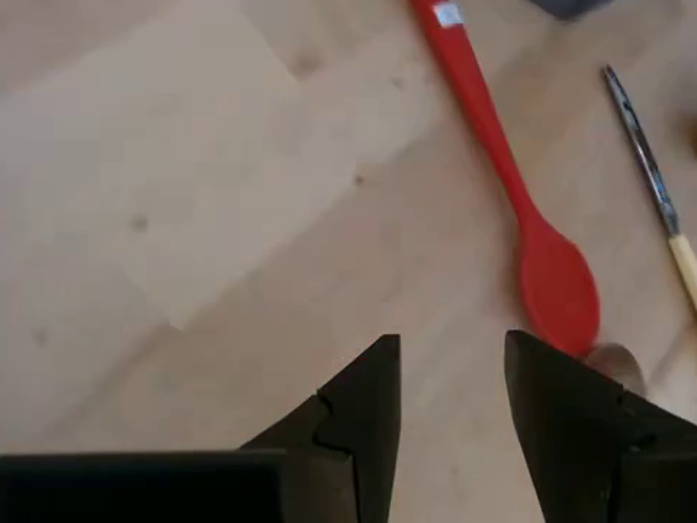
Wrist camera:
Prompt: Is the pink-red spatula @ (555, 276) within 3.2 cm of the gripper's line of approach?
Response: no

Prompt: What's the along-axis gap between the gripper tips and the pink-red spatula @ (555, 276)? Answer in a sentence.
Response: Moving straight along its axis, the tool tip reaches the level of the pink-red spatula @ (555, 276) after 11.5 cm.

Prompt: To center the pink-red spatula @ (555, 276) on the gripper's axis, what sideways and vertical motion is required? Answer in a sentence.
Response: In the gripper's own frame, pointing the fingers straight at the pink-red spatula @ (555, 276) calls for a shift of 6.1 cm to the right and 2.7 cm down.

